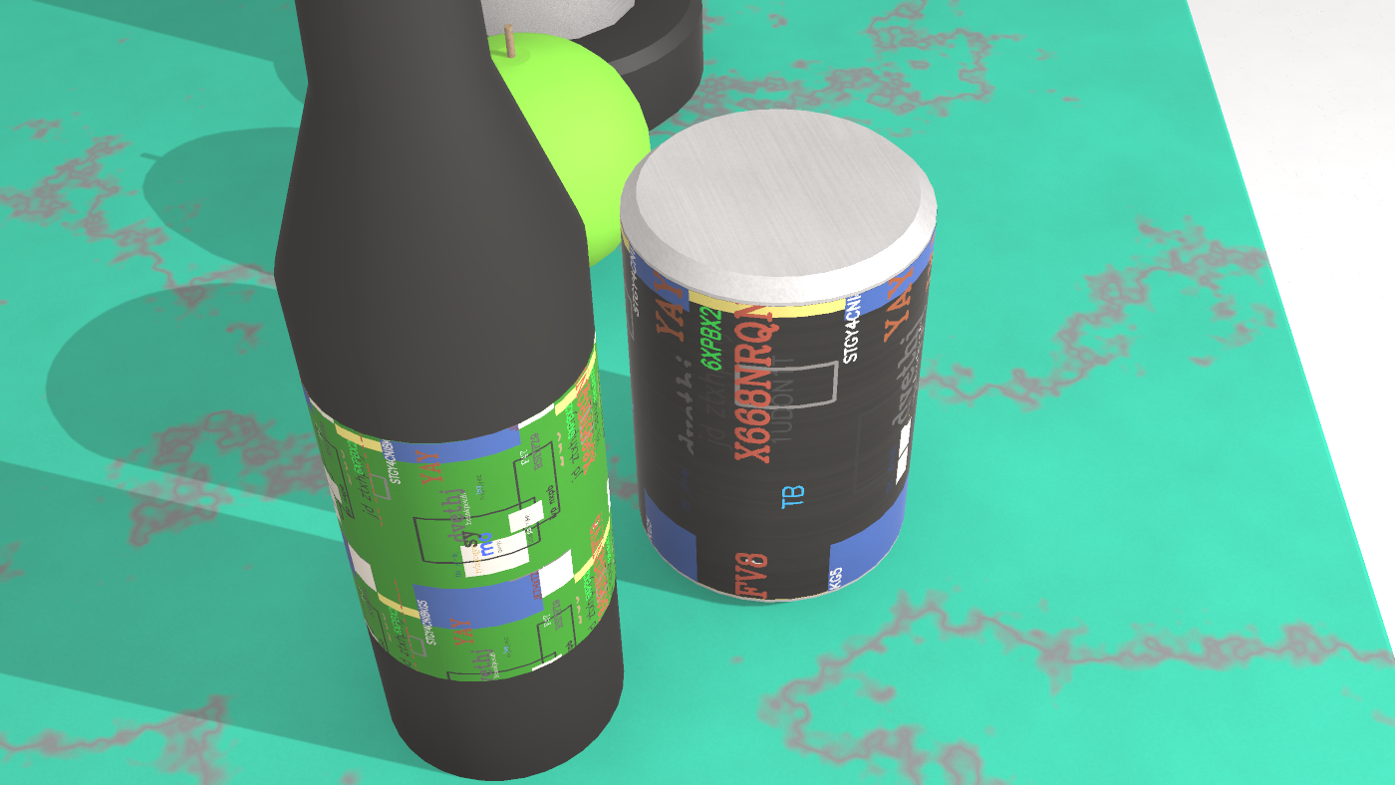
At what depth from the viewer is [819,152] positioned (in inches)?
14.41

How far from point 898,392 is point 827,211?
0.163ft

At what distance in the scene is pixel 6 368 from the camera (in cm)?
48.1

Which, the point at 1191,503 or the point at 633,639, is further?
the point at 1191,503

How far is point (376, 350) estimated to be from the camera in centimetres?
27.5

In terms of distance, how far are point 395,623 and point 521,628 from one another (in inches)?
1.10

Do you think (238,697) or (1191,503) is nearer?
(238,697)

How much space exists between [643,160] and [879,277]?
6.8 centimetres

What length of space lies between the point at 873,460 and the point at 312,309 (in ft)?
0.51

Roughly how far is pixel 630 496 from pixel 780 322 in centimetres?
11.6

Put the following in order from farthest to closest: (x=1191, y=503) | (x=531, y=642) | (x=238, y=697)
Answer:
(x=1191, y=503) > (x=238, y=697) > (x=531, y=642)

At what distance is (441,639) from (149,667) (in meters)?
0.11

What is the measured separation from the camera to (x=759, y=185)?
1.171ft

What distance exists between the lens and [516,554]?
0.32 metres

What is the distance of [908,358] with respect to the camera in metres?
0.36

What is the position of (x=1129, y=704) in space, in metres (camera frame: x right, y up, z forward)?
(0.107, -0.078, 0.381)

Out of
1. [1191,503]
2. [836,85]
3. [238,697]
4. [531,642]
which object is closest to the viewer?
[531,642]

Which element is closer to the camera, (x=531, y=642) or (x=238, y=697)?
(x=531, y=642)

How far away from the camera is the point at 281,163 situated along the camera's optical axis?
559 mm

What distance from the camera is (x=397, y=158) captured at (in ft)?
0.85

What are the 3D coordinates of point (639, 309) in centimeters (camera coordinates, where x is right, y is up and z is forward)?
(-1.4, 1.9, 35.9)

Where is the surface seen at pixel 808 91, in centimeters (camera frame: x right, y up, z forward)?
(4.3, 11.5, 58.8)

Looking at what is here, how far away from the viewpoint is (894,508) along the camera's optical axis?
0.40m
